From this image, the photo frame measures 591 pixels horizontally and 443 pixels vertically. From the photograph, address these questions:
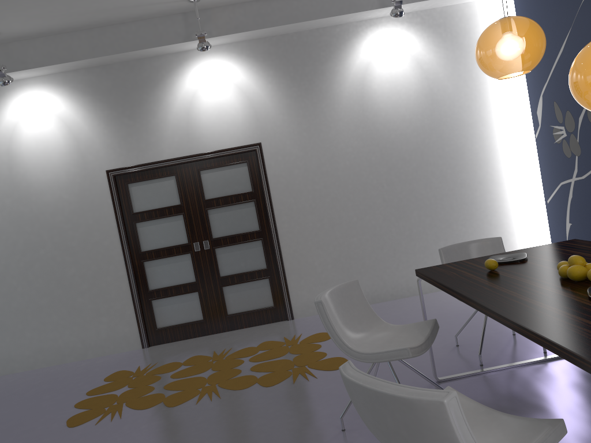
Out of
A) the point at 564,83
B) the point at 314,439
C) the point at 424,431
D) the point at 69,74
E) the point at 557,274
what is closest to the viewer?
the point at 424,431

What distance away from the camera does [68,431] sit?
381cm

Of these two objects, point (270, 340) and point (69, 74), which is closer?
point (270, 340)

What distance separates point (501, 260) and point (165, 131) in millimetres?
3936

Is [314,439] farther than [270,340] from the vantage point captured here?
No

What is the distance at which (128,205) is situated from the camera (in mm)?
5771

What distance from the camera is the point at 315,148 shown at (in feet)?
19.1

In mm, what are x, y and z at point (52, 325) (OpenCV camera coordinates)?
(-2741, 1170, 5781)

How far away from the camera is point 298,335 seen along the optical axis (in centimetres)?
522

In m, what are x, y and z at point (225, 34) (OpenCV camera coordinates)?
(-0.74, -1.97, 5.41)

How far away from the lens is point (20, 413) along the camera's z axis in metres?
4.40

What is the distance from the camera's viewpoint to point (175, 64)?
5694 mm

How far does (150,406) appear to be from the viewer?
3.98m

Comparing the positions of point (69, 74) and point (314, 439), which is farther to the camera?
point (69, 74)

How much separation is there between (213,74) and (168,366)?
10.4ft

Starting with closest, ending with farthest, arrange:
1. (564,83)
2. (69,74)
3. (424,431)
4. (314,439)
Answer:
(424,431) < (314,439) < (564,83) < (69,74)

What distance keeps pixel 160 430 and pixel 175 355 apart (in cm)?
182

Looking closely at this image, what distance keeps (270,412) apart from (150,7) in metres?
3.99

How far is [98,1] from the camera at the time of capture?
4727 millimetres

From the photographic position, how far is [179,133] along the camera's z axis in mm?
5734

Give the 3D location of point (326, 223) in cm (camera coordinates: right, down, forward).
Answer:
(35, 2, 586)

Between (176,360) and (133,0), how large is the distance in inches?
138

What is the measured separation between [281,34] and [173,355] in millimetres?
3687
